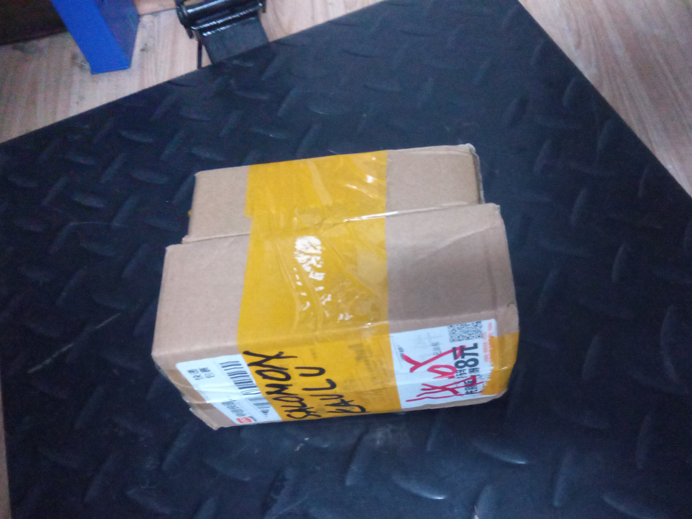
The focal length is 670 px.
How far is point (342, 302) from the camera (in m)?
0.291
